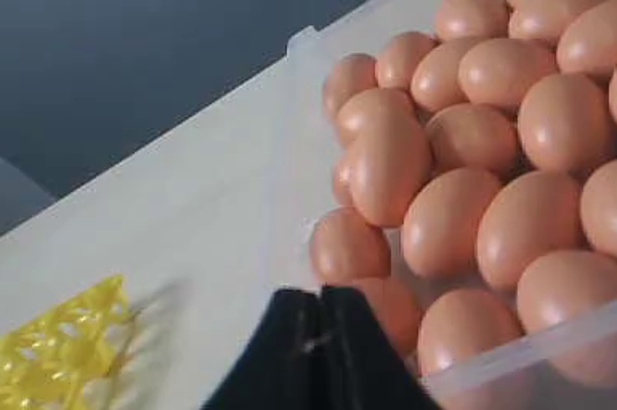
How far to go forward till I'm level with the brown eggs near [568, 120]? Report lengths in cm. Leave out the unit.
22
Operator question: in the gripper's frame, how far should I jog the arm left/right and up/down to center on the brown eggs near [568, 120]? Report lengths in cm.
11 to the right, 4 down
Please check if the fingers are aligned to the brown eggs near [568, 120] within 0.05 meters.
no
